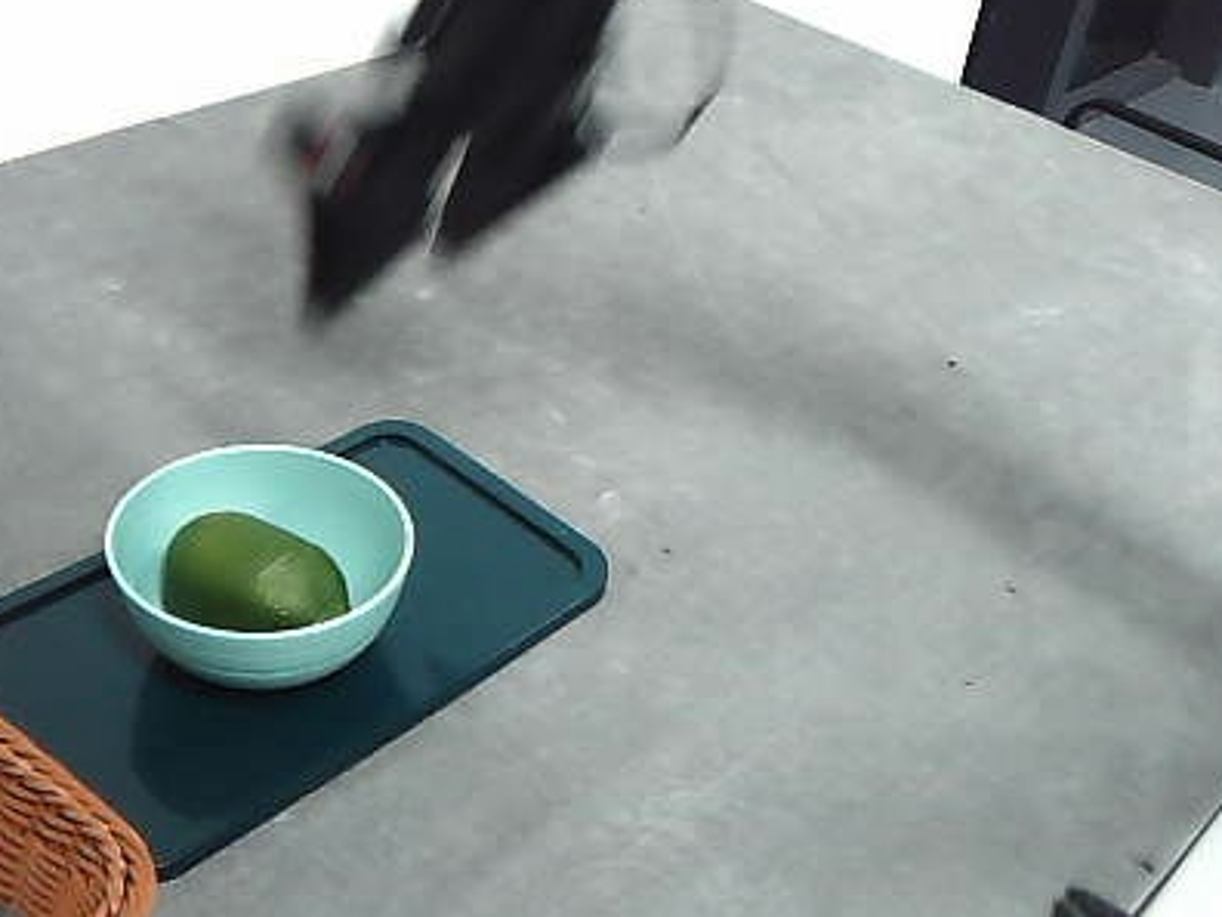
- Would the avocado go between two walls 0.03 metres apart? Return JSON.
- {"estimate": false}
- Check whether the width of the bowl at pixel <313, 492> is under 0.2 metres. Return JSON.
- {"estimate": true}
